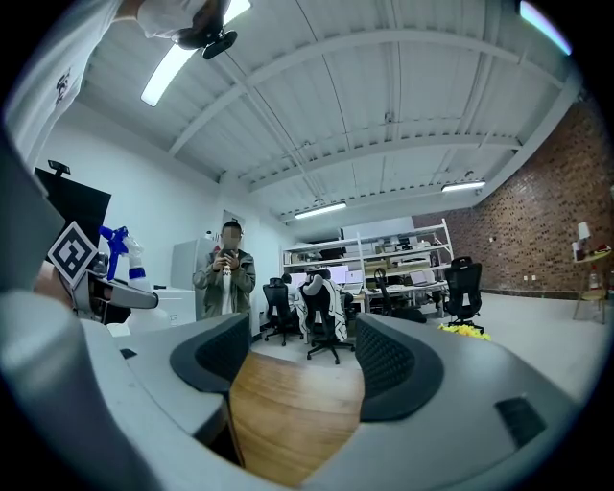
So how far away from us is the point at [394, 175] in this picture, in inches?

94.4in

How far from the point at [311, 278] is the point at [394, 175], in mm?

2513mm

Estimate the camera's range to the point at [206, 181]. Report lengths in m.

1.889m

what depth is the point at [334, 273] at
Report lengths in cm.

263.4cm

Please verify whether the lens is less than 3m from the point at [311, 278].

Yes

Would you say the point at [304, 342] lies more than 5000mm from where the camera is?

No

